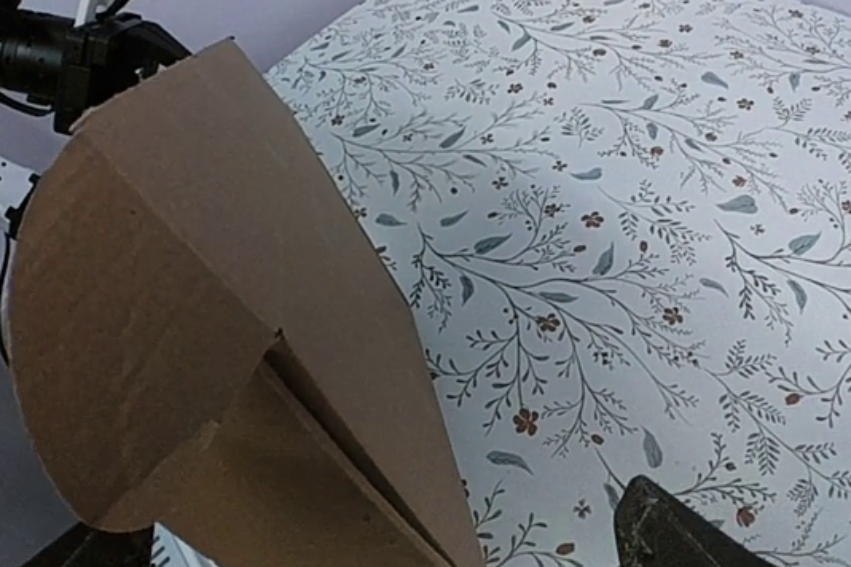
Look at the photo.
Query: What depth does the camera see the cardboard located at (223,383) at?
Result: 8.8 centimeters
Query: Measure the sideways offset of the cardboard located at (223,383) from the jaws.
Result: left by 2.7 centimeters
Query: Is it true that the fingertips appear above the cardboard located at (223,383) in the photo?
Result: no
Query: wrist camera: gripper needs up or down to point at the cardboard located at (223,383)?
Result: up
